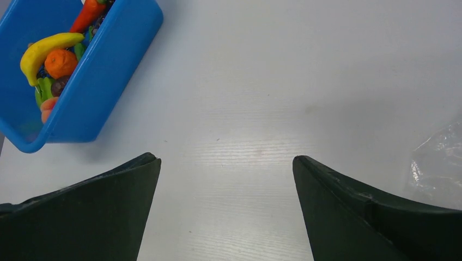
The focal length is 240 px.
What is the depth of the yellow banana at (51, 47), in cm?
52.4
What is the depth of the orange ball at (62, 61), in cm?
51.8
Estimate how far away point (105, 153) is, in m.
0.492
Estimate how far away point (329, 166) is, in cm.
34.9
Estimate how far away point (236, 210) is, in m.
0.381
